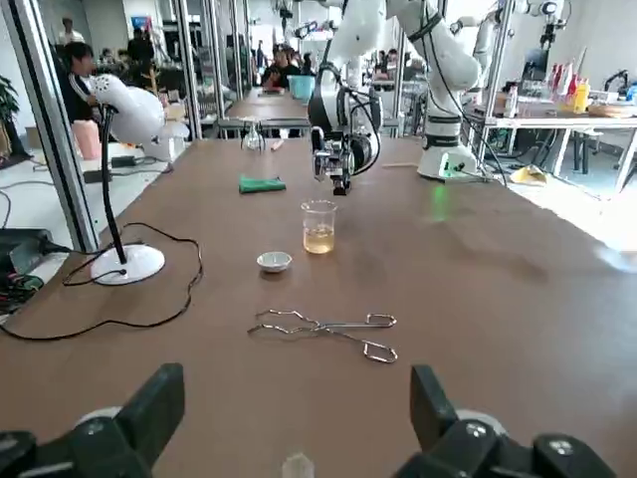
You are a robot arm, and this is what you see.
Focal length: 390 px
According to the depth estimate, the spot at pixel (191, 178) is 134.0 cm from the camera.
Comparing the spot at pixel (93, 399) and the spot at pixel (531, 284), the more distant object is the spot at pixel (531, 284).
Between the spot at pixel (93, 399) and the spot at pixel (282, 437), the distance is 24.8 cm.
